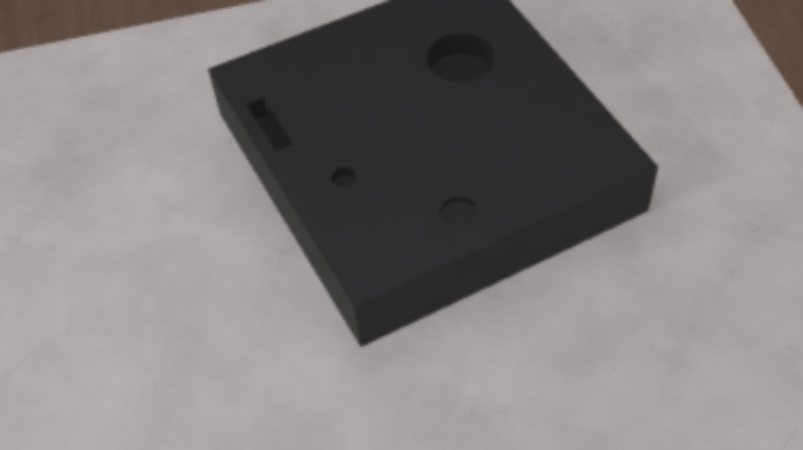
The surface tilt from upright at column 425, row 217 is 90°.
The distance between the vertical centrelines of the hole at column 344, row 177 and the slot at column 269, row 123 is 2 inches.
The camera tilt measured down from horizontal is 52°.
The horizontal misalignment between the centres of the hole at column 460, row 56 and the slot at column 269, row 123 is 4 inches.
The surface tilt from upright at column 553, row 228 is 1°.
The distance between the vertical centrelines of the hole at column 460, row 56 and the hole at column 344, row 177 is 4 inches.
